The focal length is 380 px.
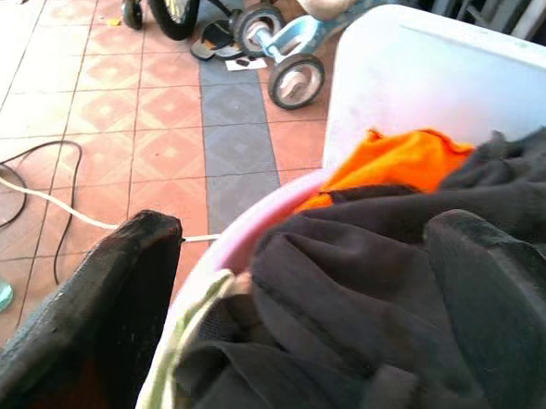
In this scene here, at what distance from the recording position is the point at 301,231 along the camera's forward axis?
7.14 inches

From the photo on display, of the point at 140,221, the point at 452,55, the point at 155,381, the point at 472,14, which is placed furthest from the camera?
the point at 472,14

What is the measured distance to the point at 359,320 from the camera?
0.464 feet

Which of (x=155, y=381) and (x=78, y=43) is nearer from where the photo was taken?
(x=155, y=381)

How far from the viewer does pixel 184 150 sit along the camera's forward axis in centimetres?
104.2

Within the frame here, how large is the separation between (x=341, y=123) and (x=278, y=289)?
0.678 feet

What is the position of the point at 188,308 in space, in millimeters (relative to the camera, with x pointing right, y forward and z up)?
(-39, 174, -48)

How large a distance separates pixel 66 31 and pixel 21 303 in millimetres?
988

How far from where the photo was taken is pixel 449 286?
92mm

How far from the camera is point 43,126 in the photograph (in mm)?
1073

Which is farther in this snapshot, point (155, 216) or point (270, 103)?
point (270, 103)

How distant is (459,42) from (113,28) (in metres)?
1.400

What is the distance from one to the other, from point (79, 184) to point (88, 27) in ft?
2.340

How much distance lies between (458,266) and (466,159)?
0.164 metres

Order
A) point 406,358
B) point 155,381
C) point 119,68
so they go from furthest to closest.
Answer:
point 119,68, point 155,381, point 406,358

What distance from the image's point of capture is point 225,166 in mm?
1018

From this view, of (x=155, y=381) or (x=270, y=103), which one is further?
(x=270, y=103)

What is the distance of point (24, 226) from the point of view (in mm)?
902

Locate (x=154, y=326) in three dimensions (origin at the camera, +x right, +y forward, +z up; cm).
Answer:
(-2.7, 8.6, -2.8)

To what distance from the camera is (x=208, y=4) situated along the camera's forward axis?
4.742ft

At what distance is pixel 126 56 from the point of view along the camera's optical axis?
1.259 m

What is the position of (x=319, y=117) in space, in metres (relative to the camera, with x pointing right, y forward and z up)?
(0.139, 1.130, 0.262)

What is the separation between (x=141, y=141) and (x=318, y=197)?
3.091 feet
